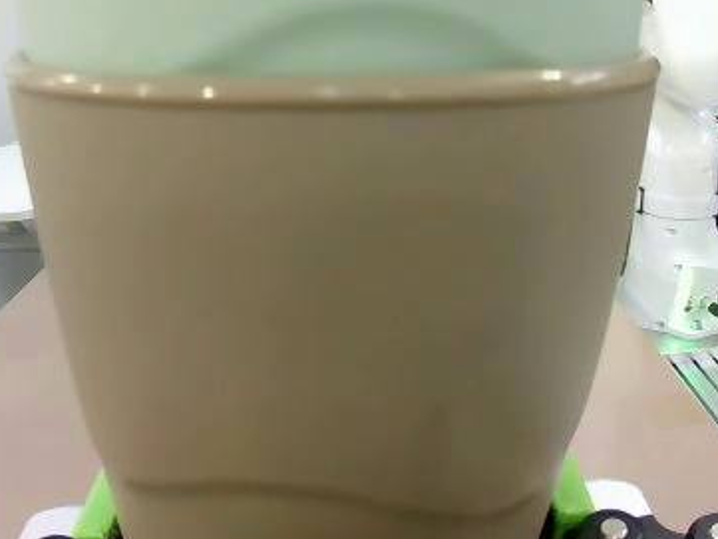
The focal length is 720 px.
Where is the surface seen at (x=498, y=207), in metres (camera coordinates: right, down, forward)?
(0.012, -0.005, 0.060)

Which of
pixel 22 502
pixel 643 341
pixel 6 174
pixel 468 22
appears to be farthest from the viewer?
pixel 6 174

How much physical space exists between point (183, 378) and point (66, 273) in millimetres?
16

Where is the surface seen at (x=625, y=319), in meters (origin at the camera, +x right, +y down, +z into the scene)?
(0.239, 0.046, 0.619)

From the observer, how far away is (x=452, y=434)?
7.1 cm

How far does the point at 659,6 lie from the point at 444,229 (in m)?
0.832

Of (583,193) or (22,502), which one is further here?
(22,502)

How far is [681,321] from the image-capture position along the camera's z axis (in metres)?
0.856

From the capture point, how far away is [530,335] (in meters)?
0.069

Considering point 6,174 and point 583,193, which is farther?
point 6,174

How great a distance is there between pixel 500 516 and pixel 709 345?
88.1cm

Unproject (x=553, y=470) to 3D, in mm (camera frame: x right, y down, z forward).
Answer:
(25, 26, 88)

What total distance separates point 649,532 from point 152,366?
0.255 feet

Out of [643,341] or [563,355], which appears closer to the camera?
[563,355]

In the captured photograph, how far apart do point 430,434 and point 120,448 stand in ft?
0.112

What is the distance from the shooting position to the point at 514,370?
7.0cm

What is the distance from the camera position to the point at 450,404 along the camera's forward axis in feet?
0.227

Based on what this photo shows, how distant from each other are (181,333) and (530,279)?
0.105ft

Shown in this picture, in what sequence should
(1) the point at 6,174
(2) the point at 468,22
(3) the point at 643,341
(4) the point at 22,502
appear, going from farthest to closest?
(1) the point at 6,174 → (3) the point at 643,341 → (4) the point at 22,502 → (2) the point at 468,22

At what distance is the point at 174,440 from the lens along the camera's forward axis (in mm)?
71

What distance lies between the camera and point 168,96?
5.4 cm

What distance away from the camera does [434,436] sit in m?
0.071

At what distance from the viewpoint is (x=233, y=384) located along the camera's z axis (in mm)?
66
